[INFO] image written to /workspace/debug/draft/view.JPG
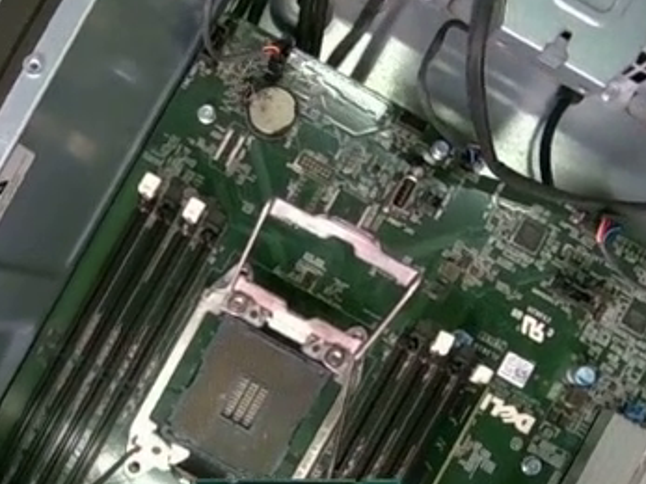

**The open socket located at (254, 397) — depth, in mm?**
Approximately 304 mm

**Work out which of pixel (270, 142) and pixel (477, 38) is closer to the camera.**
Pixel (477, 38)

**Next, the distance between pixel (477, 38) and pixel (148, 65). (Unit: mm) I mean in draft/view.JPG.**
Approximately 115 mm

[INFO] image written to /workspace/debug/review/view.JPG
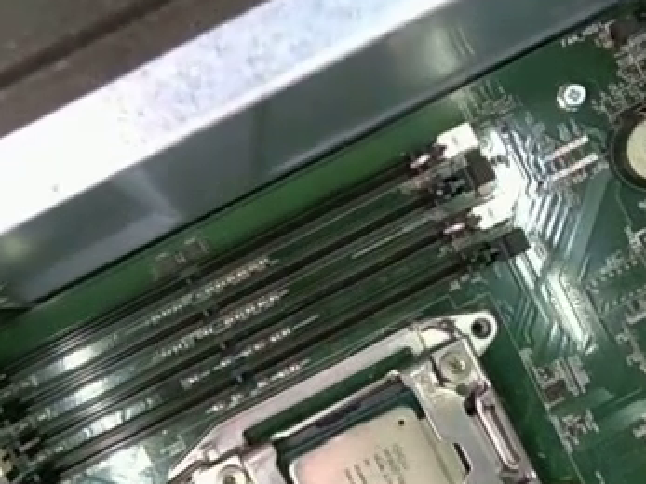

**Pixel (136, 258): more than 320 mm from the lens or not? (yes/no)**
No

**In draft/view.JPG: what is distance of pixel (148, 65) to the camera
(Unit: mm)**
Approximately 268 mm

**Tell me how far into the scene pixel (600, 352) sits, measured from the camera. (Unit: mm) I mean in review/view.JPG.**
Approximately 216 mm

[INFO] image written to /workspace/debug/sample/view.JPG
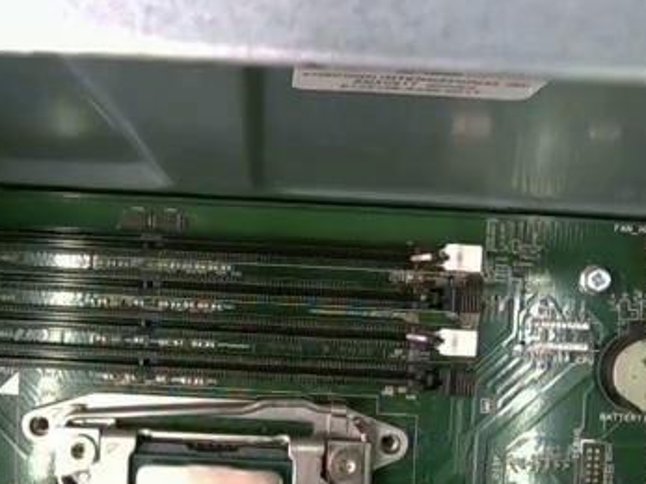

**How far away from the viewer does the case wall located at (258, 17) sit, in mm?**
Approximately 49 mm

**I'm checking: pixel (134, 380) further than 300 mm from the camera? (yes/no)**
No

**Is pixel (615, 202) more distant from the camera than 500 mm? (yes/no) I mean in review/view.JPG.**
No

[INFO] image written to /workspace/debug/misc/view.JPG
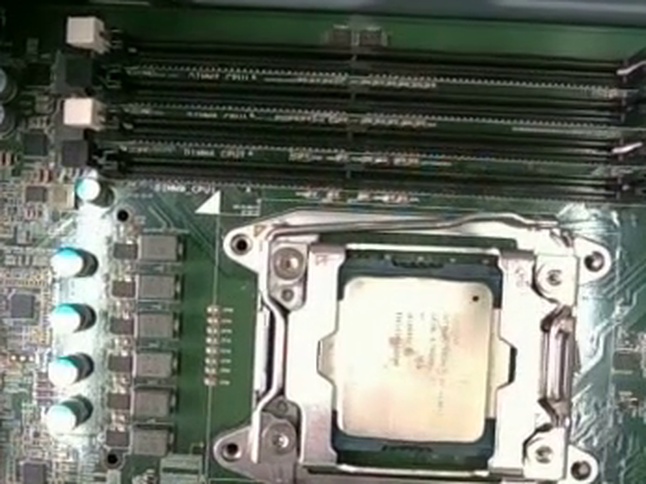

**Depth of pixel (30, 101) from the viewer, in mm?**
Approximately 197 mm

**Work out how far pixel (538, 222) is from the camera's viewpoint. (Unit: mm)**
Approximately 199 mm

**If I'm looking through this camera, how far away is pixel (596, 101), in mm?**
Approximately 203 mm

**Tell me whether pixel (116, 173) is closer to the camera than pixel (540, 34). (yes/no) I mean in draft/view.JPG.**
No

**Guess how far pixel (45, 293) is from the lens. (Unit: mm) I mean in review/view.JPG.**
Approximately 201 mm

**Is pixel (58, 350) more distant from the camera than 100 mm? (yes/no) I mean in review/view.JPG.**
Yes

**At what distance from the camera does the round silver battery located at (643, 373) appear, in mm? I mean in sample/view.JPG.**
Approximately 197 mm

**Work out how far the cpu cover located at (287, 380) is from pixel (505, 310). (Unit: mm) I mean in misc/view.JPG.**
Approximately 59 mm

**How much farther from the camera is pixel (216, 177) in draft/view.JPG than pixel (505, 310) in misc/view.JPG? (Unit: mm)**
122 mm

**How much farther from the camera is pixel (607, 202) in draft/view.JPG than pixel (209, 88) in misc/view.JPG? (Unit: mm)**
121 mm

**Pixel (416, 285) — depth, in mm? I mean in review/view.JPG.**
Approximately 209 mm

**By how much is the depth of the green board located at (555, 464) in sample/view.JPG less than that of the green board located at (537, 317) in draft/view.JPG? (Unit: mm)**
124 mm

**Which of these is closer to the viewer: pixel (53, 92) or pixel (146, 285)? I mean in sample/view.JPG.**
Pixel (53, 92)

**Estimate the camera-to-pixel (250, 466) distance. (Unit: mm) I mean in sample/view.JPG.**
Approximately 186 mm

